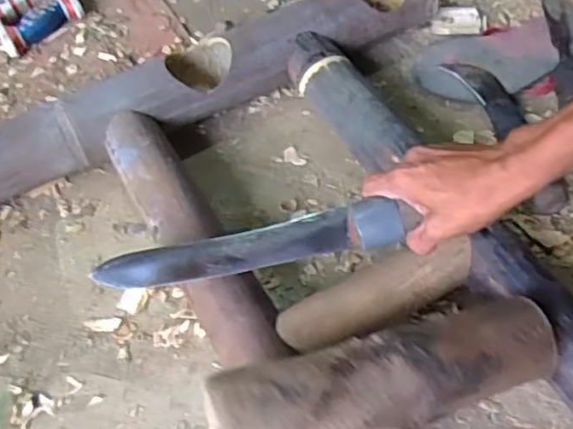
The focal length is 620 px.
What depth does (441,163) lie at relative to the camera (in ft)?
1.497

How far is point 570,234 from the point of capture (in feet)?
2.006

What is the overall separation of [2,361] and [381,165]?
39.5cm

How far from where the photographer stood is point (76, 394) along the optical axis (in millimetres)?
544

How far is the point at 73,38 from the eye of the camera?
0.774m

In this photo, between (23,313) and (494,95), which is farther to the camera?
(494,95)

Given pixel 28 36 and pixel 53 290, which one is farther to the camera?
pixel 28 36

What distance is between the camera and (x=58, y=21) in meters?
0.773

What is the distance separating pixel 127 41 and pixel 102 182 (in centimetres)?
21.4

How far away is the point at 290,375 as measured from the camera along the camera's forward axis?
0.417m

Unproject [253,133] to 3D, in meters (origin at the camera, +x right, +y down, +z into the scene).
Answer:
(-0.038, -0.092, 0.696)

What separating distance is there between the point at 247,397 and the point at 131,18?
1.887 feet

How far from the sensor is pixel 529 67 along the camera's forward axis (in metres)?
0.700

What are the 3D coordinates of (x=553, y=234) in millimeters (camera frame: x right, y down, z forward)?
(257, 19, 613)

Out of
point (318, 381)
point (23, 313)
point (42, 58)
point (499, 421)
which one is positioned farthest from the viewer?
point (42, 58)

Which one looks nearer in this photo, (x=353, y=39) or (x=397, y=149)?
(x=397, y=149)

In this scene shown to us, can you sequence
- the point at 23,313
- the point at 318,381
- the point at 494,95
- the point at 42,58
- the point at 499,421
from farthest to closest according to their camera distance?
the point at 42,58 → the point at 494,95 → the point at 23,313 → the point at 499,421 → the point at 318,381

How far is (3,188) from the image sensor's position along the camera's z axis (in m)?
0.611

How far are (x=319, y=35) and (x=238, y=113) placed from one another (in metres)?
0.126

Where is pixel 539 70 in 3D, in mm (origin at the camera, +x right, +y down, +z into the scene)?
(282, -161, 701)

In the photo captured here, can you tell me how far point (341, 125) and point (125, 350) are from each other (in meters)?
0.301

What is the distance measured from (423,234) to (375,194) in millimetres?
51

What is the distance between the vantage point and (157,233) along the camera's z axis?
1.854 ft
